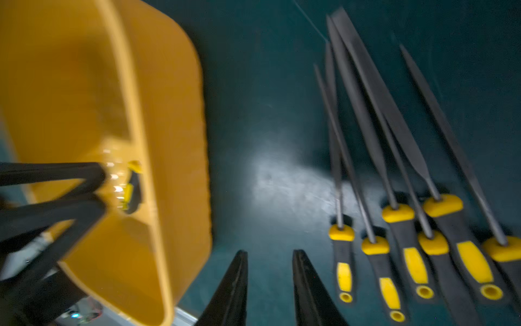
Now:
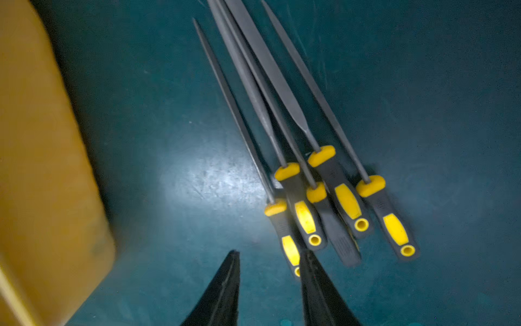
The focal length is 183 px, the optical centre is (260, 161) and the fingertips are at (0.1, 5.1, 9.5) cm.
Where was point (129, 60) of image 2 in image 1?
[257, 95]
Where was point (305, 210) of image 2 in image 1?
[417, 259]
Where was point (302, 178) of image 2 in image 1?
[415, 224]
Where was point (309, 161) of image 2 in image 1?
[426, 209]
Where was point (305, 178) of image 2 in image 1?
[419, 226]
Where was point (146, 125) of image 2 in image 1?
[259, 146]
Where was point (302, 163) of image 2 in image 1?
[418, 210]
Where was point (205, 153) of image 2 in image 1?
[307, 180]
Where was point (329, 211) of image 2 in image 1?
[447, 266]
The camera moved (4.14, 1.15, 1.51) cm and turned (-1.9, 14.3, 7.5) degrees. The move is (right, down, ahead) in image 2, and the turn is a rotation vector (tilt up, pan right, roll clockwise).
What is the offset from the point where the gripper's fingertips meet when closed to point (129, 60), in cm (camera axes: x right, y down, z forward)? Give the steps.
Same point in image 1: (257, 95)
Lens distortion: small
With the camera's turn undone = (257, 95) rotated by (1.9, -14.3, -7.5) degrees = (200, 89)
Shift in x = 200 − 129 = 71 px
Pixels from centre = 200 − 260 = -60 px
Depth = (focal length × move right − pixels from centre × move ahead) / shift = (183 × 4.14 − (-60) × 1.51) / 71 = (757.62 − (-90.6)) / 71 = 848.22 / 71 = 11.9 cm
Right of the camera ≈ -8.6 cm
Down from the camera ≈ -6.1 cm
Offset = (right, down, depth) − fingertips = (-8.6, -6.1, 11.9) − (0.1, 5.1, 9.5) = (-8.7, -11.2, 2.4) cm
Between the fingers? no
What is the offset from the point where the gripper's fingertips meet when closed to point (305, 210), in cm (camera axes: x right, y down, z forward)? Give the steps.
Same point in image 1: (417, 259)
Lens distortion: small
With the camera's turn undone = (417, 259) rotated by (1.9, -14.3, -7.5) degrees = (358, 222)
Shift in x = 358 − 305 = 53 px
Pixels from centre = 358 − 260 = 98 px
Depth = (focal length × move right − pixels from centre × move ahead) / shift = (183 × 4.14 − 98 × 1.51) / 53 = (757.62 − 147.98) / 53 = 609.64 / 53 = 11.5 cm
Right of the camera ≈ 2.9 cm
Down from the camera ≈ 2.9 cm
Offset = (right, down, depth) − fingertips = (2.9, 2.9, 11.5) − (0.1, 5.1, 9.5) = (2.8, -2.2, 2.0) cm
Between the fingers? no
